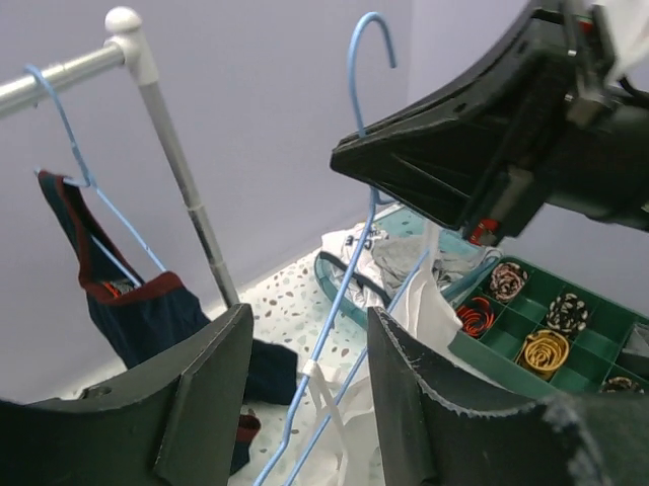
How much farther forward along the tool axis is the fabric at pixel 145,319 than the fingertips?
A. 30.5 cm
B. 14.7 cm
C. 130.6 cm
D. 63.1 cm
B.
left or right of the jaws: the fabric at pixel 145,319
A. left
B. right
A.
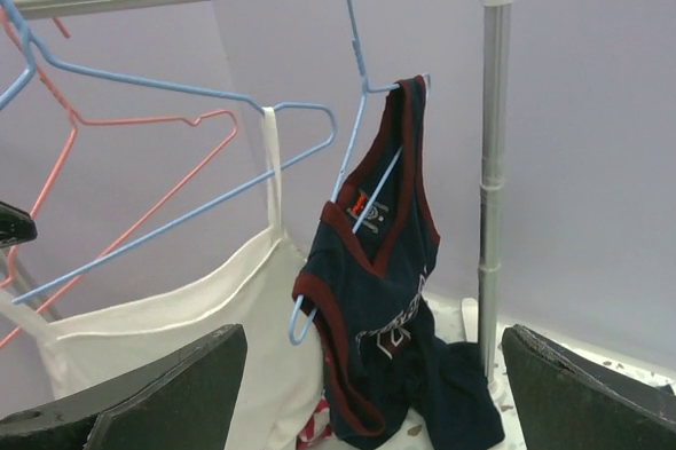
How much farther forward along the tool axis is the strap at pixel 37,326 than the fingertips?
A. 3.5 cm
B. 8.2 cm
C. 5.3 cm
B.
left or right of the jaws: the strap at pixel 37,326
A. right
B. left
B.
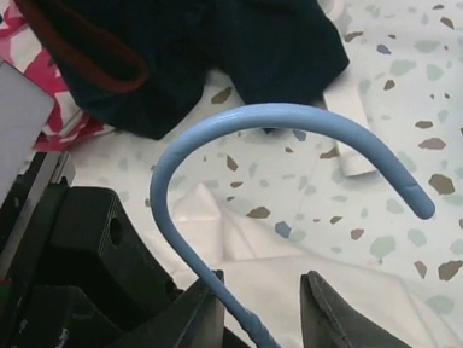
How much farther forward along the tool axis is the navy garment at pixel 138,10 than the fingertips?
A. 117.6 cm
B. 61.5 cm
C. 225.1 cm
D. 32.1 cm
D.
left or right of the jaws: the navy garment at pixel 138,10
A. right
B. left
B.
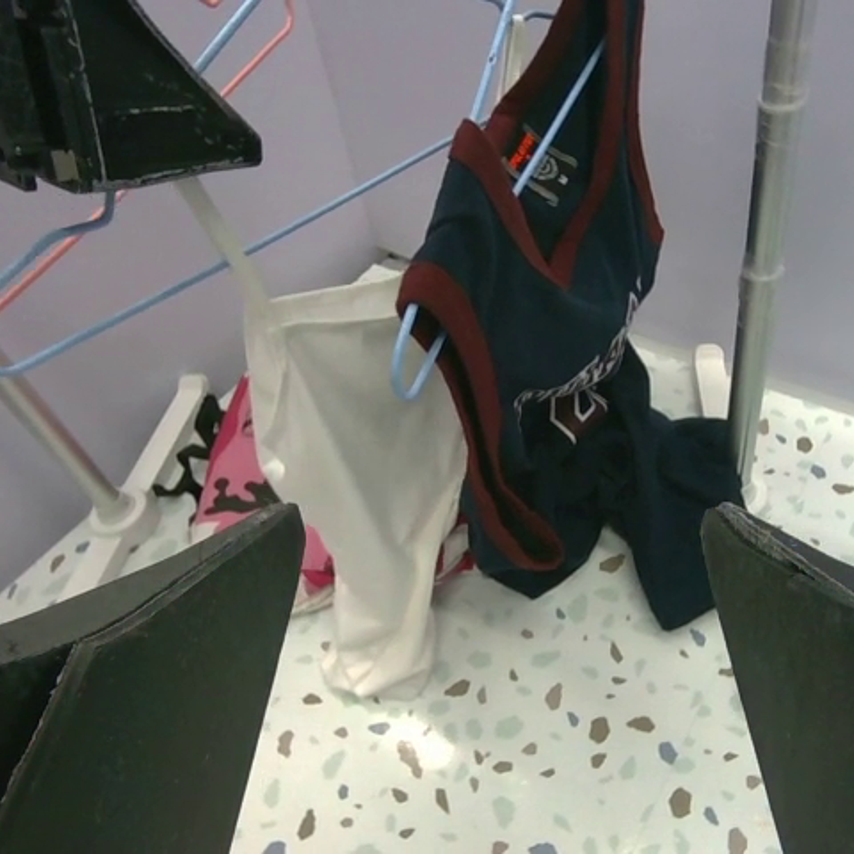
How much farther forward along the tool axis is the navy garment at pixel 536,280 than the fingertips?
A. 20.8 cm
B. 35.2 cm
A.
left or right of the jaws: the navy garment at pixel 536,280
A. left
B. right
B.
